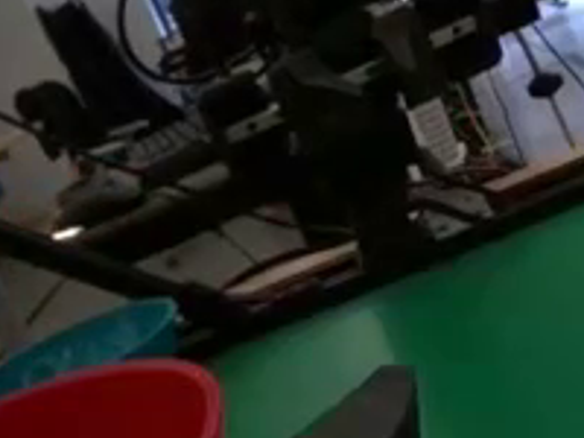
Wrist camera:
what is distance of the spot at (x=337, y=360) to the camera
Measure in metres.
approx. 0.650 metres
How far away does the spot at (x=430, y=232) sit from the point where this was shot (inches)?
approx. 30.1 inches
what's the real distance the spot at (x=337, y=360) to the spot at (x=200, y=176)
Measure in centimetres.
approx. 56.1 centimetres
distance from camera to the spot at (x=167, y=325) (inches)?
approx. 27.6 inches
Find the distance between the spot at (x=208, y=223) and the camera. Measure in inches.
approx. 43.3 inches
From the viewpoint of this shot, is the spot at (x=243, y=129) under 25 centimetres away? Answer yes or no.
no
